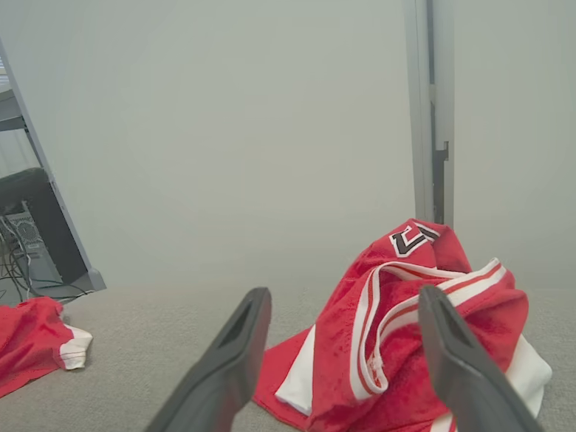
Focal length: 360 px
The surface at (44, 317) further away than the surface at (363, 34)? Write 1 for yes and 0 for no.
0

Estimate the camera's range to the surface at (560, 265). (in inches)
approx. 23 inches

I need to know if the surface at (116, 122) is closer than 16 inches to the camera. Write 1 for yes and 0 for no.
0

